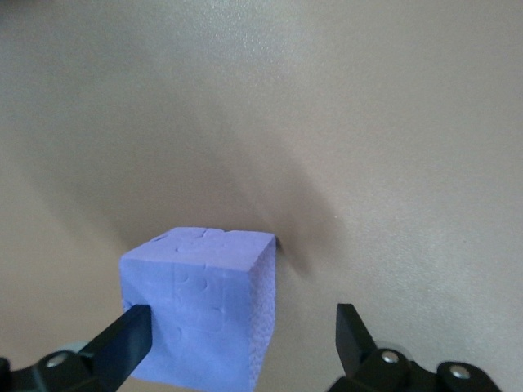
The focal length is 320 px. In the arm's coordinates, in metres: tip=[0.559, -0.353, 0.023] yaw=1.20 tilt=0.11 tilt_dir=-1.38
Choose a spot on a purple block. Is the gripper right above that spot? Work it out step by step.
Purple block: pixel (200, 310)
Going straight down, the gripper lands at: (244, 319)
Error right in the picture ≈ -0.014 m
Error up in the picture ≈ 0.018 m
Picture right, in the arm's axes = (cos(yaw), sin(yaw)) = (cos(1.20), sin(1.20)) = (0.362, 0.932)
Picture up, in the arm's axes = (-sin(yaw), cos(yaw)) = (-0.932, 0.362)
Move = error right × picture right + error up × picture up = -0.014 × (0.362, 0.932) + 0.018 × (-0.932, 0.362) = (-0.022, -0.007) m
New position = tip + move = (0.559, -0.353) + (-0.022, -0.007) = (0.537, -0.360) m
Length of the move = √((-0.022)² + (-0.007)²) = 0.023 m
Lined up (within 0.02 m)? 0.023 ≥ 0.02, so no
